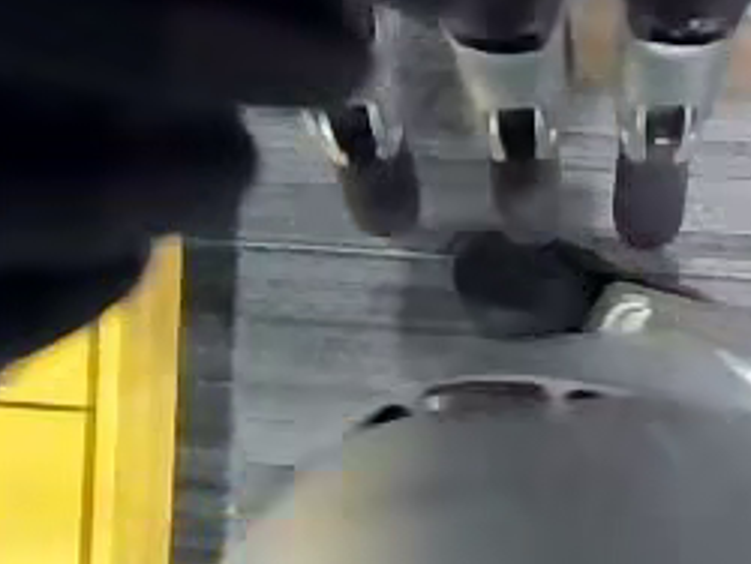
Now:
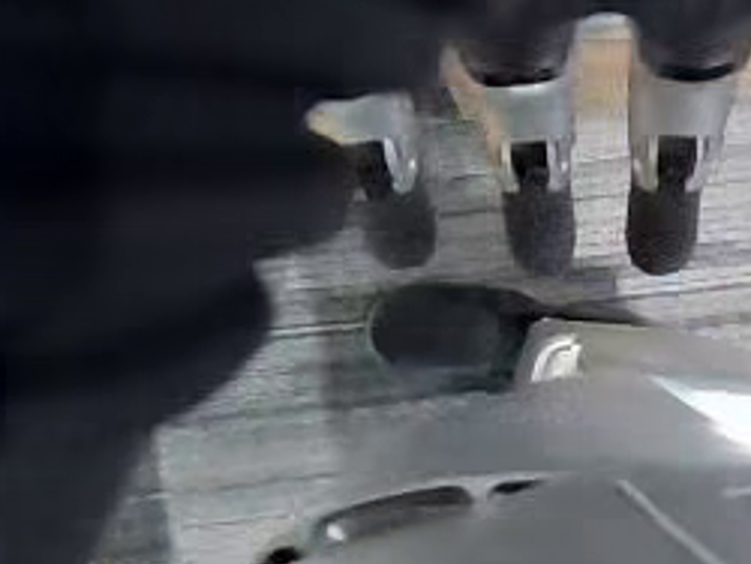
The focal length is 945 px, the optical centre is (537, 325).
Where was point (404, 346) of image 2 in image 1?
[481, 285]
